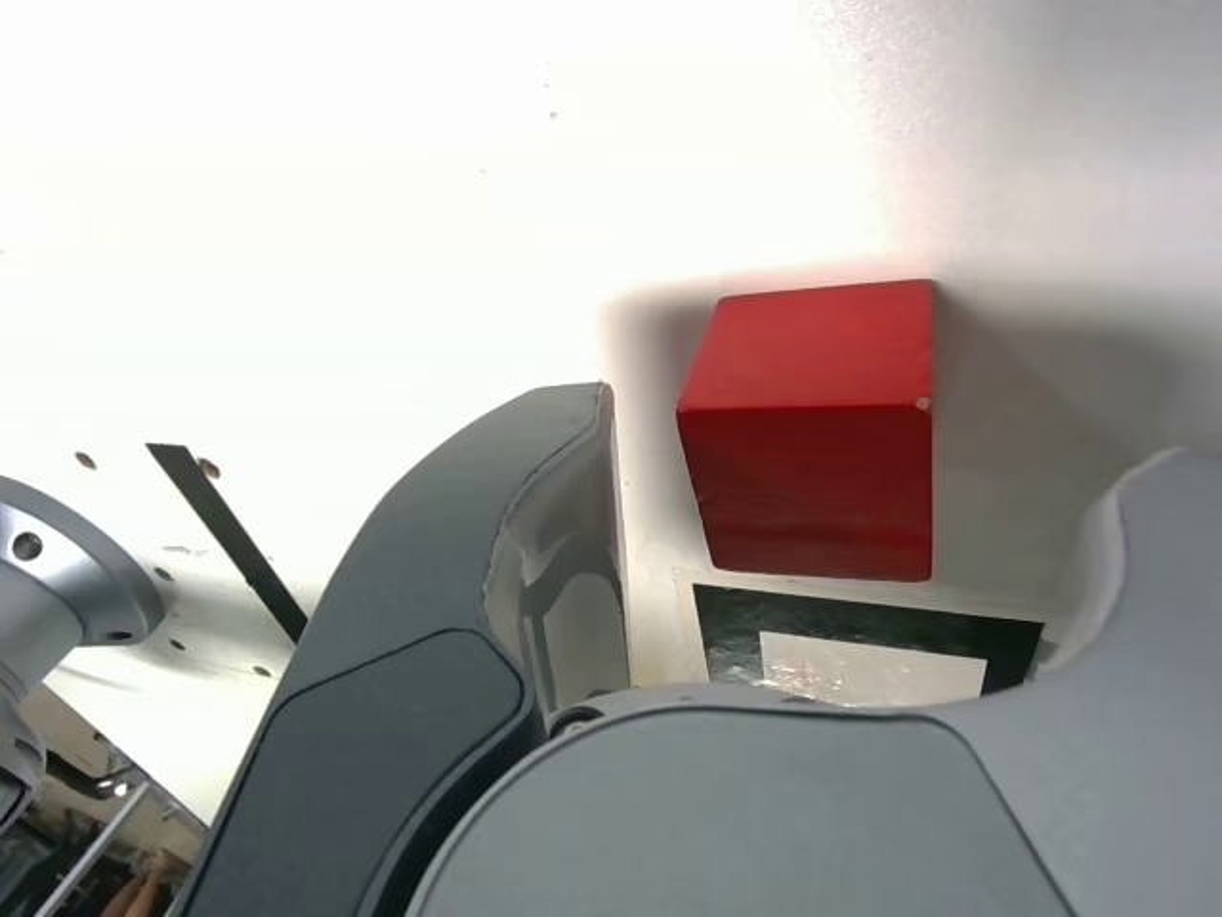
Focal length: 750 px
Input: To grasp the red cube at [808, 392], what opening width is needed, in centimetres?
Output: It's about 3.8 centimetres across.
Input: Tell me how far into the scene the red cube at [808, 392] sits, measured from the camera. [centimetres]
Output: Looks like 11.5 centimetres.
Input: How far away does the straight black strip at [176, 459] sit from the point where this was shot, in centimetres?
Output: Its depth is about 25.9 centimetres.
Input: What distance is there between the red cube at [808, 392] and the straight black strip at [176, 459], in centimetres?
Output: I get 23.2 centimetres.
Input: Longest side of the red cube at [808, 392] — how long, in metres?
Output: I'd say 0.053 metres.
